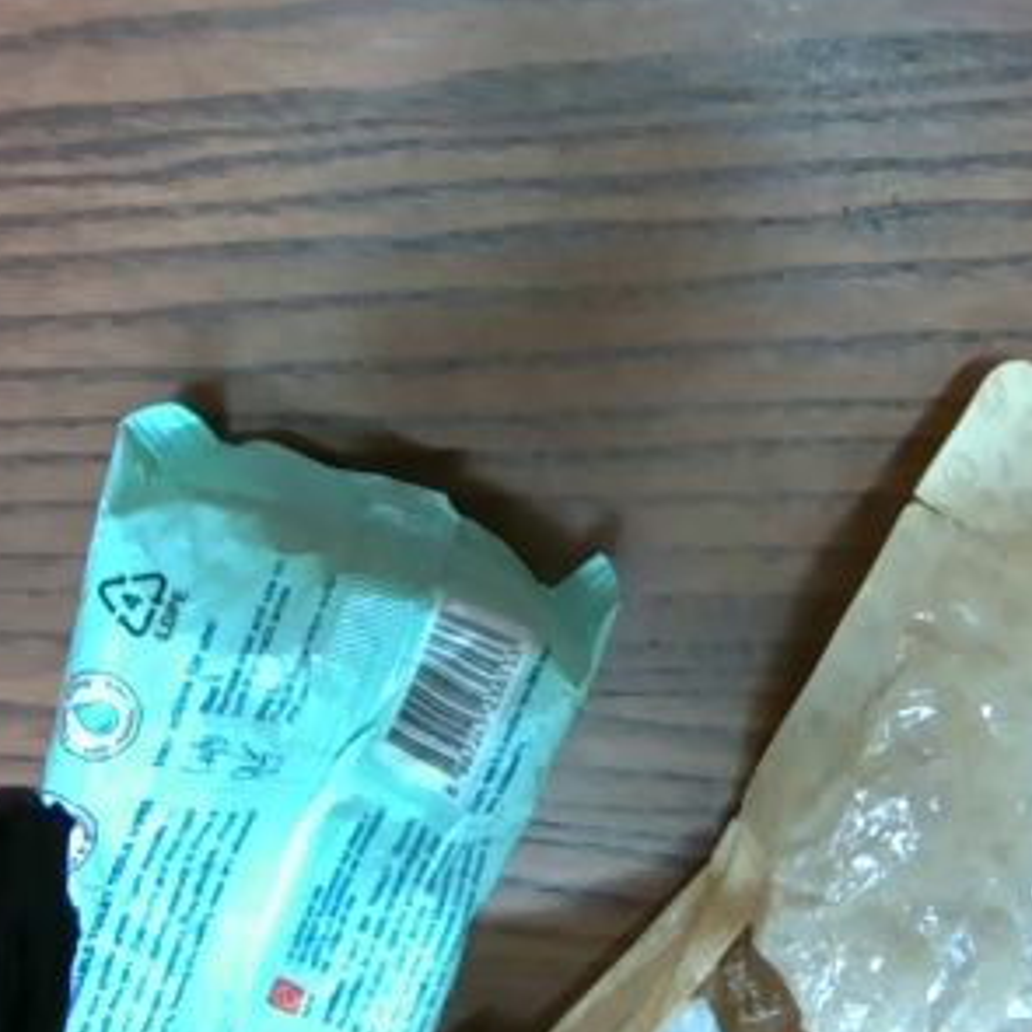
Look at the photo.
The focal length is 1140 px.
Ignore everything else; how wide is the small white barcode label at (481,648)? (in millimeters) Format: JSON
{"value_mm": 14}
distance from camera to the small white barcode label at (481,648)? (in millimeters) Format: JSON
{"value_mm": 168}
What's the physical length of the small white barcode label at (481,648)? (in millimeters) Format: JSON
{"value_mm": 26}
